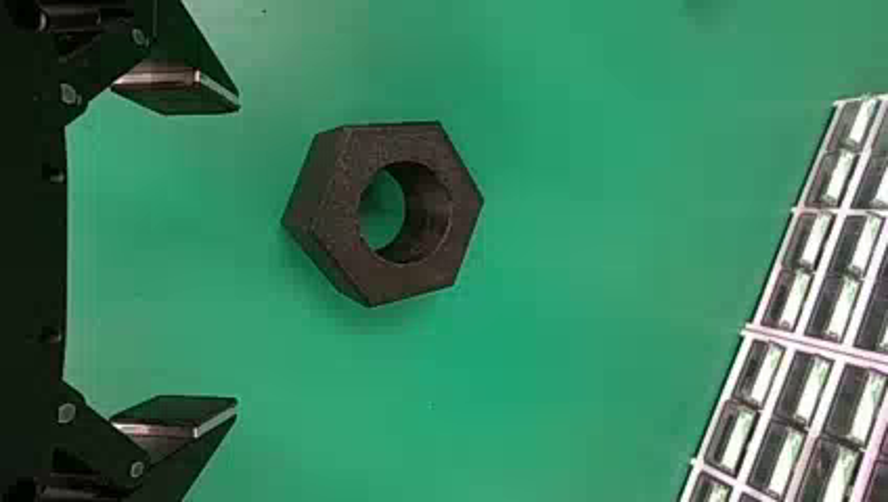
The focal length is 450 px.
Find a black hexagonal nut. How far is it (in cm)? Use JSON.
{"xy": [403, 270], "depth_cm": 22.2}
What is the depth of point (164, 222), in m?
0.210
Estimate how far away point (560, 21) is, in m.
0.322
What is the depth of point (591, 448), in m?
0.406
